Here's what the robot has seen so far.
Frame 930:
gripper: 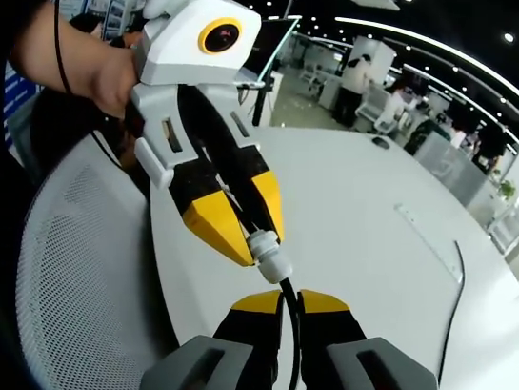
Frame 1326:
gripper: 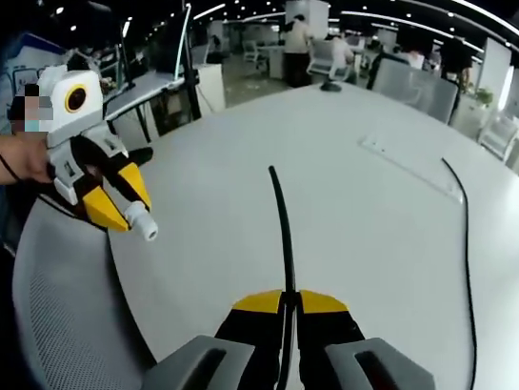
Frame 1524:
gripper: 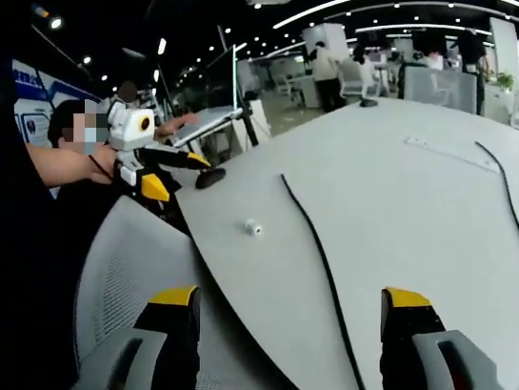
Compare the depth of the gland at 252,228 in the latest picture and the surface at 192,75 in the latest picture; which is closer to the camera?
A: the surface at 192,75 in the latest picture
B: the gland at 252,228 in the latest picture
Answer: B
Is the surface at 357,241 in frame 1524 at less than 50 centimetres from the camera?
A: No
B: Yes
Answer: B
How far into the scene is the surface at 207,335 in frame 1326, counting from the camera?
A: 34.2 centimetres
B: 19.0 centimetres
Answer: B
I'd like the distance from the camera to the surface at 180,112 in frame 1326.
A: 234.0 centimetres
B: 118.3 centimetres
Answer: A
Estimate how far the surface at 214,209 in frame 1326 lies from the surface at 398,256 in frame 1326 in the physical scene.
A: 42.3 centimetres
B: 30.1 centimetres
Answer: B
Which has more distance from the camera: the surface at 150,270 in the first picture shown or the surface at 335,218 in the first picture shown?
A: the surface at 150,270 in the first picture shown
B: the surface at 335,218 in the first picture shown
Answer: B
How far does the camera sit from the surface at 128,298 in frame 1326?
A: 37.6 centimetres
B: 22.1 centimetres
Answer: B
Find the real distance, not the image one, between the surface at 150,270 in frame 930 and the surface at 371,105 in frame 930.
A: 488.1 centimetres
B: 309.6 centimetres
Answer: B
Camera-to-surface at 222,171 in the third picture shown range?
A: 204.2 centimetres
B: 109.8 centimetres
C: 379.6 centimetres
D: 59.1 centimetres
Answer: D
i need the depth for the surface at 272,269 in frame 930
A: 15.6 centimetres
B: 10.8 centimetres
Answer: B
